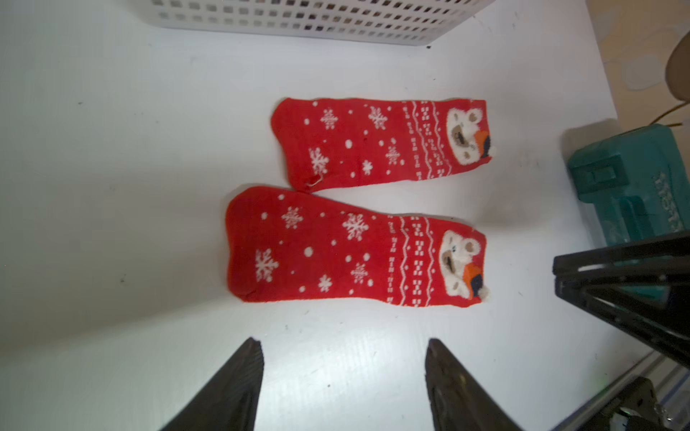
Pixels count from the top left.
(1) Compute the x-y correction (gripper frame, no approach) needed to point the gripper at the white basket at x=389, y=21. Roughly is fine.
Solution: 4 cm to the right, 13 cm up
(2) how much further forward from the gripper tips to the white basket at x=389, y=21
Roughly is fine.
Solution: about 20 cm
